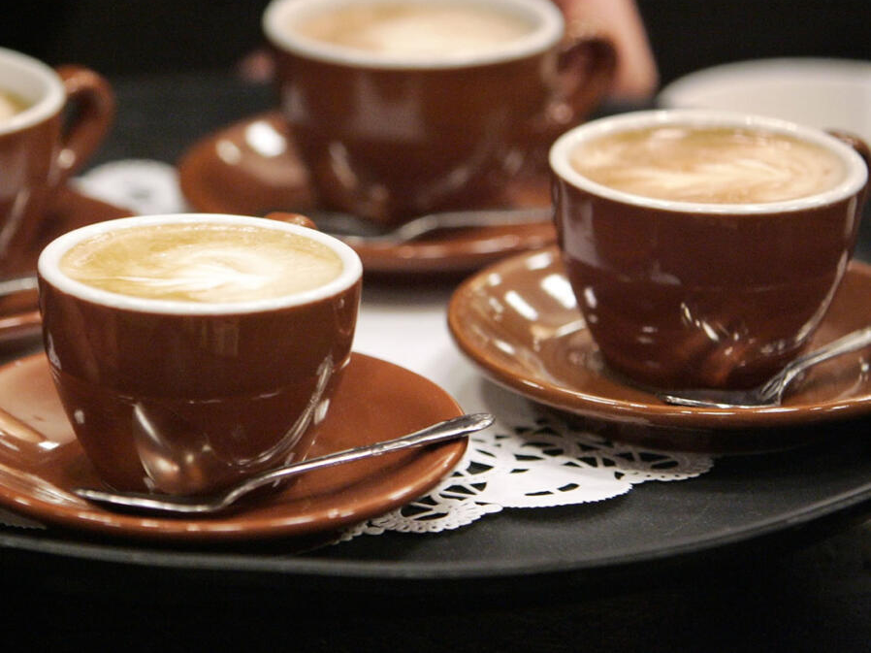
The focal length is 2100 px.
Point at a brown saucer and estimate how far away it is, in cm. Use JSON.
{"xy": [49, 457], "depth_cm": 58.0}
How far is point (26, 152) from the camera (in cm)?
69.8
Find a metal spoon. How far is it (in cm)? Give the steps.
Location: (286, 470)
Endpoints: (80, 495), (493, 420)
Size in the image = sqrt((493 - 80)**2 + (495 - 420)**2) = 420 px
True size ~ 10.9 cm
Depth = focal length * true size / size in the image = 2100 * 10.9 / 420 = 54.5 cm
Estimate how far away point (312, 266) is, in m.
0.57
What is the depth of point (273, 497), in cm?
55.7
